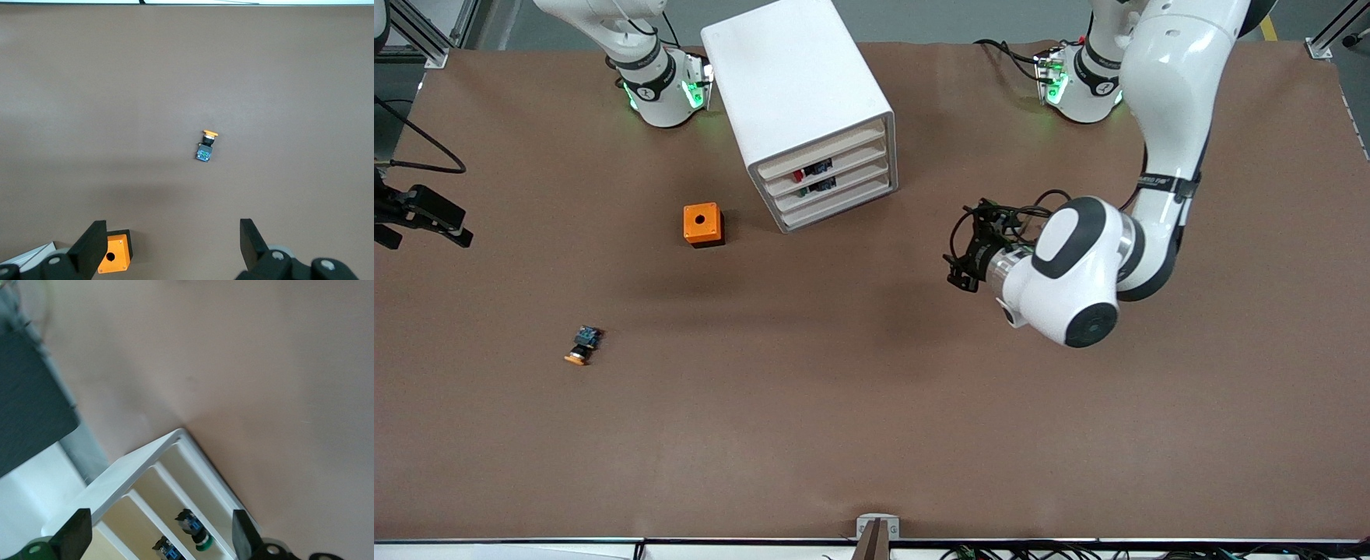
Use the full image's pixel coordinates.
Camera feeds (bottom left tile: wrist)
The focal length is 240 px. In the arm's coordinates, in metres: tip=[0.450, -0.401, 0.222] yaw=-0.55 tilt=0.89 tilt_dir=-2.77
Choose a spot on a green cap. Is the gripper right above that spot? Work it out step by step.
Green cap: pixel (205, 546)
Spot straight below the gripper: (276, 379)
Error right in the image ≈ -0.013 m
Error up in the image ≈ -0.307 m
Image right, in the arm's axes = (cos(yaw), sin(yaw)) = (cos(-0.55), sin(-0.55)) = (0.853, -0.523)
Image up, in the arm's axes = (-sin(yaw), cos(yaw)) = (0.523, 0.853)
Move = error right · image right + error up · image up = -0.013 · (0.853, -0.523) + (-0.307) · (0.523, 0.853) = (-0.172, -0.255) m
New position = tip + move = (0.450, -0.401) + (-0.172, -0.255) = (0.278, -0.656) m
Distance to move = √((-0.172)² + (-0.255)²) = 0.308 m
Lined up (within 0.02 m)? 0.308 ≥ 0.02, so no
